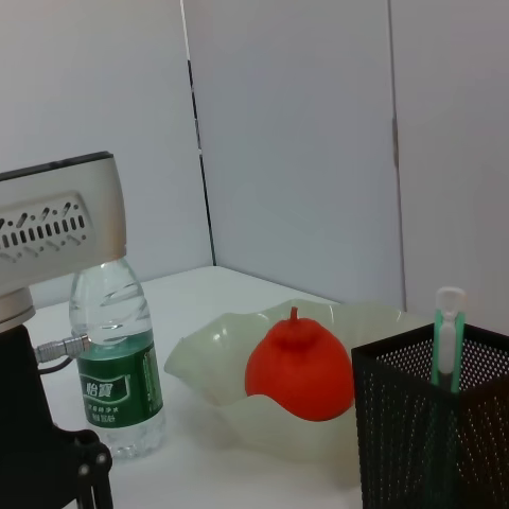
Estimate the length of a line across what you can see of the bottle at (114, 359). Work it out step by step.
True size ≈ 5.7 cm
Edge pixels: (78, 365), (155, 354)
Apparent size = √((155 - 78)² + (365 - 354)²) = 78 px
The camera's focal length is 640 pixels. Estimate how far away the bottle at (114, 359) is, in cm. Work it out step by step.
Depth = focal length · true size / apparent size = 640 · 5.7 / 78 = 46.8 cm
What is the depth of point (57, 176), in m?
0.274
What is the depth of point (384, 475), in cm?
34.3
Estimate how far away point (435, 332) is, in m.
0.361
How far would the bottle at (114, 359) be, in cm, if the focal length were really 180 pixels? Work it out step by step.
Depth = focal length · true size / apparent size = 180 · 5.7 / 78 = 13.2 cm
